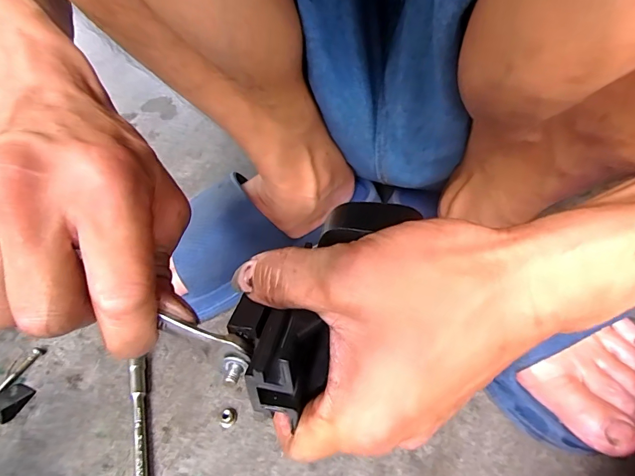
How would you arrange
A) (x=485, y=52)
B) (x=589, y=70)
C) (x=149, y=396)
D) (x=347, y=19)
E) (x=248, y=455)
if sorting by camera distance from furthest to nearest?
1. (x=149, y=396)
2. (x=248, y=455)
3. (x=347, y=19)
4. (x=485, y=52)
5. (x=589, y=70)

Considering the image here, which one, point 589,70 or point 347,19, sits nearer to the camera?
point 589,70

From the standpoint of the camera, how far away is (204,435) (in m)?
0.300

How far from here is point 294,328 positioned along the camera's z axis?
147 millimetres

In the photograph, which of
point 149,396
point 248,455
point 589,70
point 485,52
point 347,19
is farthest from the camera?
point 149,396

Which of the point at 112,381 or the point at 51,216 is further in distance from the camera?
the point at 112,381

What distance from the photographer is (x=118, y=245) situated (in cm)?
13.6

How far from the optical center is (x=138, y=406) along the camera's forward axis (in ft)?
1.011

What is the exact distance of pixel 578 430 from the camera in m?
0.261

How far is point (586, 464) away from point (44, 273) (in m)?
0.338

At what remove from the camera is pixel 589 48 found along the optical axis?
0.116 m

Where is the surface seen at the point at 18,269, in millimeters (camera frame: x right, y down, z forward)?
(-100, 11, 129)

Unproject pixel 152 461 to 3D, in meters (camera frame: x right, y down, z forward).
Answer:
(-0.122, 0.165, 0.287)

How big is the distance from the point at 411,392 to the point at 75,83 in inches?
7.80

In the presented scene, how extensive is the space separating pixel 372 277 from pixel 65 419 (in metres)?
0.315

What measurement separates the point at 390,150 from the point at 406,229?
18.9 cm

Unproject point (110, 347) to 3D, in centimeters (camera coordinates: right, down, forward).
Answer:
(-8.0, 4.3, 15.1)

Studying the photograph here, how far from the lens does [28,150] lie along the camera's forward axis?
128 millimetres

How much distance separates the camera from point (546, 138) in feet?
0.637

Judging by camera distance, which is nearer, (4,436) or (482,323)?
(482,323)

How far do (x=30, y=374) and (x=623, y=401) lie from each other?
461 mm

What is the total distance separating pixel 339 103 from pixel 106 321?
21.2 cm

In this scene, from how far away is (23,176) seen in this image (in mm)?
124
